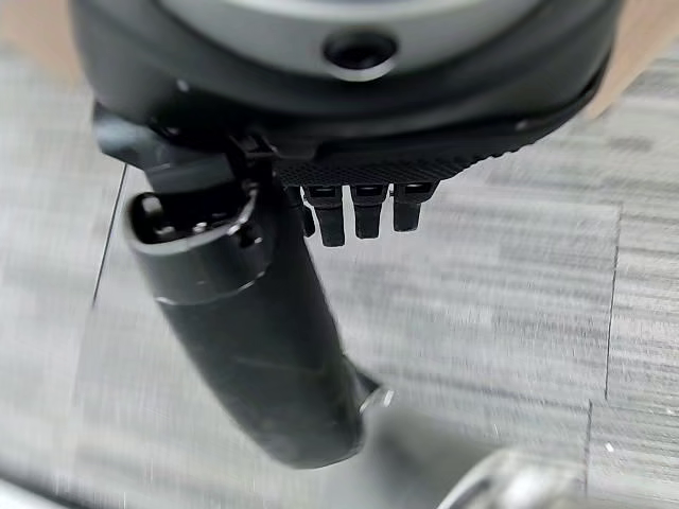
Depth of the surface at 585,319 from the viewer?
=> 53.0 centimetres from the camera.
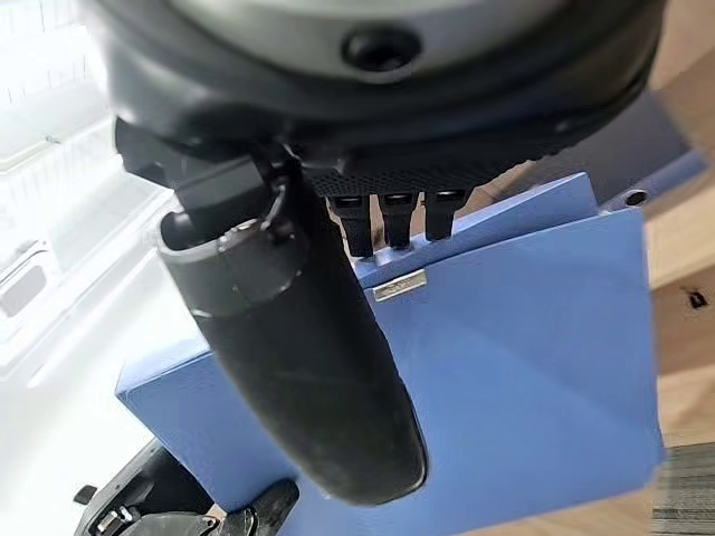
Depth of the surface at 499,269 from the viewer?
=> 14.2 centimetres from the camera.
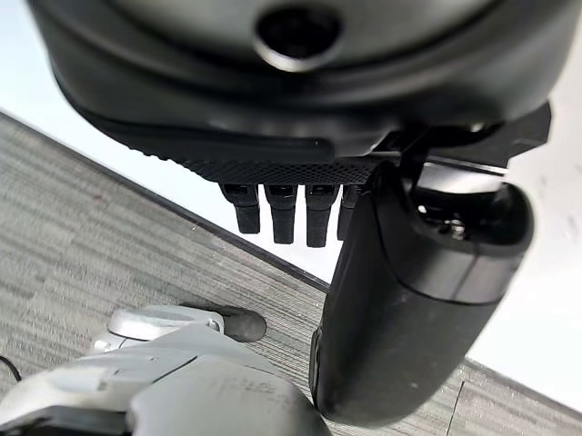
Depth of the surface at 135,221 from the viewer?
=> 55.1 centimetres from the camera.
